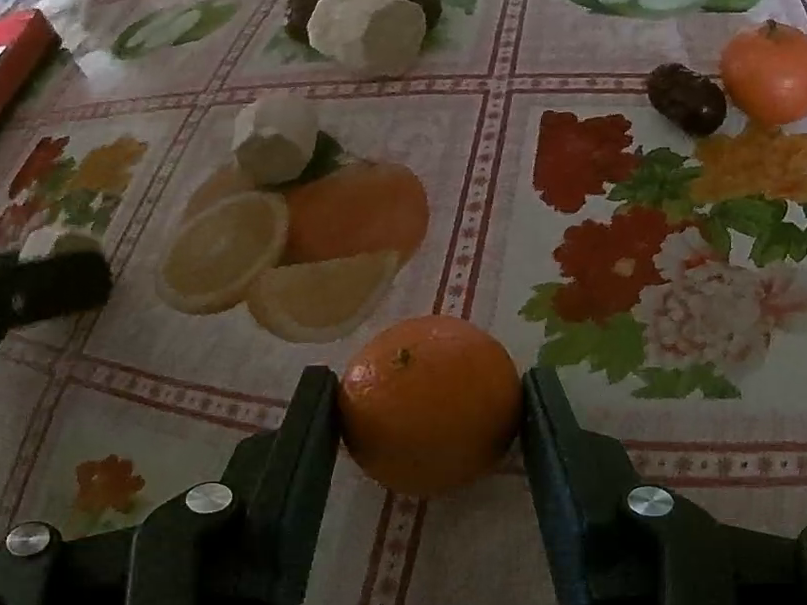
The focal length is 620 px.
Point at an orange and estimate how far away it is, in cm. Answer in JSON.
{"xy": [428, 403], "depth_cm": 10.0}
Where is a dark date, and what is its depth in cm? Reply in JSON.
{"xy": [688, 94], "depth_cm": 16.3}
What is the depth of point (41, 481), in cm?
14.7
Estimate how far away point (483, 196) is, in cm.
17.5
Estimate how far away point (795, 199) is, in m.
0.146
